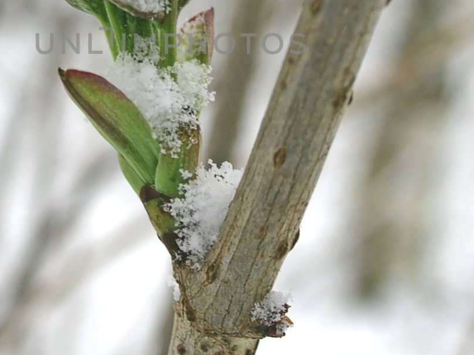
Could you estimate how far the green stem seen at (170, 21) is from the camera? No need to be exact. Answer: 104mm
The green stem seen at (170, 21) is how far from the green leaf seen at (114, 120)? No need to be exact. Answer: 12mm
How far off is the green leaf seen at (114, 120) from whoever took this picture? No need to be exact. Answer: 105mm
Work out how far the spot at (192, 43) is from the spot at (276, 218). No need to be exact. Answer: 22mm
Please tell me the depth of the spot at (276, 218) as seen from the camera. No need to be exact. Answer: 100mm
